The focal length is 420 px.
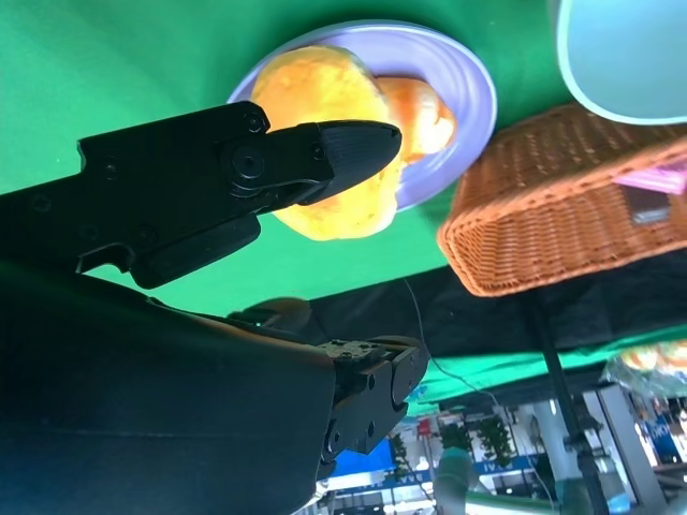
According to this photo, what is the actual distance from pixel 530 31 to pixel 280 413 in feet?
0.930

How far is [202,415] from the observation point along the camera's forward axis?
6.0 cm

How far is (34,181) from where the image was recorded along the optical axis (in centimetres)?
30.7

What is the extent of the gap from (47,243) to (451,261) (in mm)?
311

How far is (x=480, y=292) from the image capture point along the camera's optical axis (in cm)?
41.0

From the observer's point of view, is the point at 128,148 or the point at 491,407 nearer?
the point at 128,148

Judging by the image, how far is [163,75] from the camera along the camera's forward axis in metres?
0.249

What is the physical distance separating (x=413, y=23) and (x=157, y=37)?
0.146 meters

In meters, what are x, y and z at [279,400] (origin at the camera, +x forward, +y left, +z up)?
(0.070, 0.012, -0.024)

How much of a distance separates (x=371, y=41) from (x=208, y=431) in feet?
0.790

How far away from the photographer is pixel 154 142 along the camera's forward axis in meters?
0.073

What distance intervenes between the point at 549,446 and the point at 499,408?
0.407 m

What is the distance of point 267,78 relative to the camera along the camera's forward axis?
21.0 cm

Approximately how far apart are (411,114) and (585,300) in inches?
27.54

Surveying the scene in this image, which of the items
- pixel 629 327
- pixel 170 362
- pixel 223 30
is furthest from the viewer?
pixel 629 327

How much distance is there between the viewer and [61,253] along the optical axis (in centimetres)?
6.3

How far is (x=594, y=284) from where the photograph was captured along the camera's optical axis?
809mm

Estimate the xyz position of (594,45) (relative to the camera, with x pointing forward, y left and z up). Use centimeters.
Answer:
(22.0, -13.1, 11.3)

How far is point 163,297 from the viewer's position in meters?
0.510

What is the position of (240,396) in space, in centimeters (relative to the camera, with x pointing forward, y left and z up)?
(6.4, 1.7, -2.2)

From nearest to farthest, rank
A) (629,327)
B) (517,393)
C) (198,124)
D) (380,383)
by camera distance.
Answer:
(198,124), (380,383), (629,327), (517,393)

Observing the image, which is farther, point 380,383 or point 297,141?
point 380,383

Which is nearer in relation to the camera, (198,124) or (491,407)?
(198,124)
